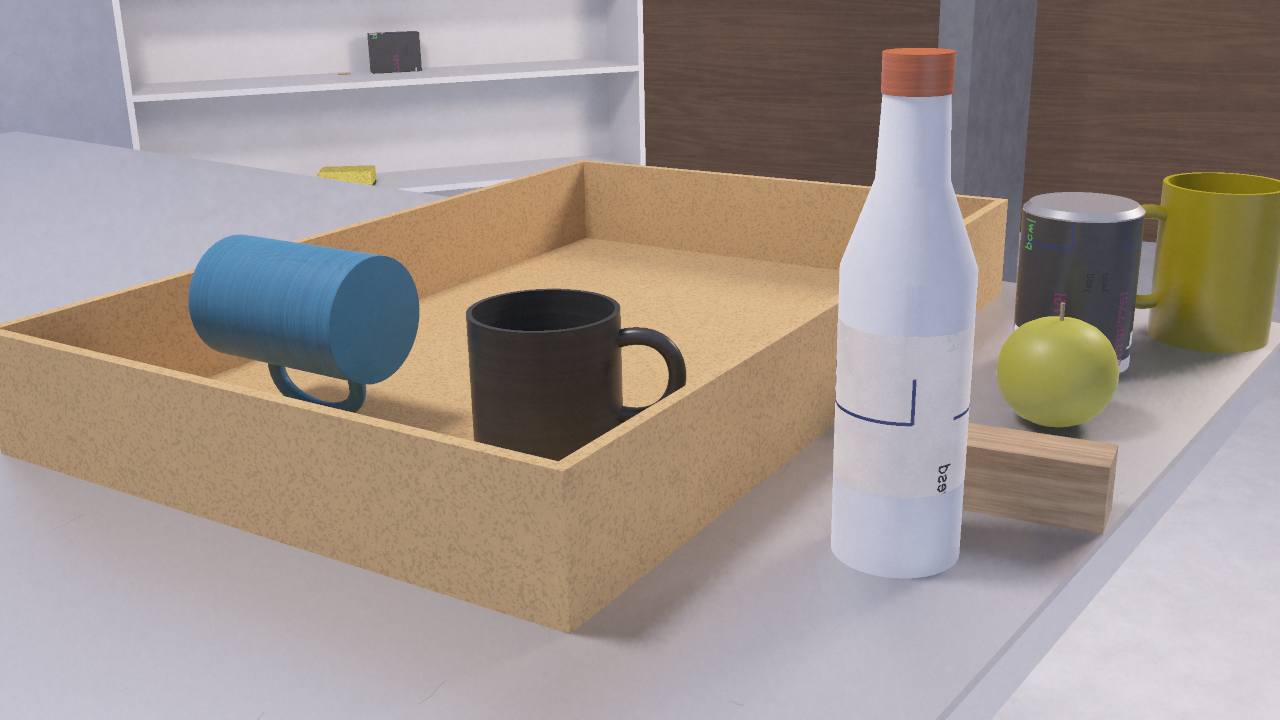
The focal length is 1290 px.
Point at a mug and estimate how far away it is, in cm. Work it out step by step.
Location: (306, 311)
Opposite edges: (189, 306), (413, 341)
Apparent span = √((413 − 189)² + (341 − 306)²) = 227 px
Real span ≈ 13.1 cm
Distance from the camera = focal length × real span / apparent span = 1290 × 13.1 / 227 = 74.4 cm
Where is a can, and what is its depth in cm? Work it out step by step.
Location: (1081, 263)
Opposite edges: (1018, 274), (1136, 286)
Apparent span = √((1136 − 1018)² + (286 − 274)²) = 119 px
Real span ≈ 7.1 cm
Distance from the camera = focal length × real span / apparent span = 1290 × 7.1 / 119 = 77.0 cm
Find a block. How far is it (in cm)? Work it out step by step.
Location: (1039, 477)
Opposite edges: (1031, 521), (1044, 434)
Apparent span = √((1044 − 1031)² + (521 − 434)²) = 88 px
Real span ≈ 4.4 cm
Distance from the camera = focal length × real span / apparent span = 1290 × 4.4 / 88 = 64.5 cm
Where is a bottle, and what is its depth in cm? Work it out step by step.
Location: (905, 339)
Opposite edges: (897, 577), (916, 48)
Apparent span = √((916 − 897)² + (577 − 48)²) = 529 px
Real span ≈ 23.3 cm
Distance from the camera = focal length × real span / apparent span = 1290 × 23.3 / 529 = 56.8 cm
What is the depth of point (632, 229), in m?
1.188
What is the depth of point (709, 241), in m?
1.148
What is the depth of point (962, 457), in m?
0.583
